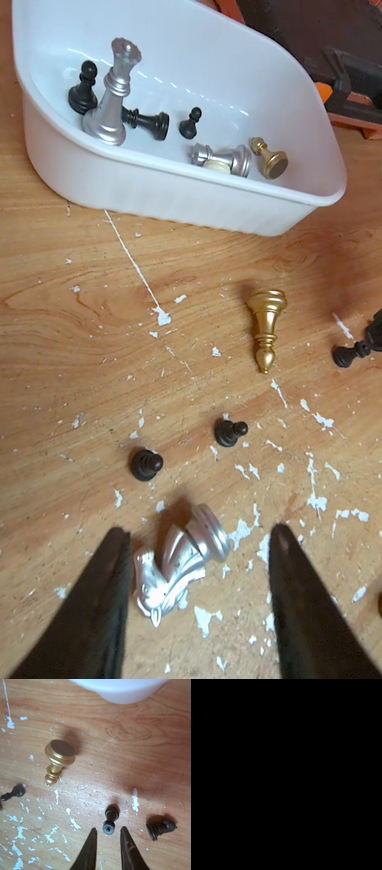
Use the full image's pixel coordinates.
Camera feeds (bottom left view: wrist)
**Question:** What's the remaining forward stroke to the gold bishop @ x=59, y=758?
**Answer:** roughly 3.4 cm

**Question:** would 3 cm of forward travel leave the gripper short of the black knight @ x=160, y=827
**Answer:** no

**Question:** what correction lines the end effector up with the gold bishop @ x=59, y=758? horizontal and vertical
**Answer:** left 4.9 cm and up 5.3 cm

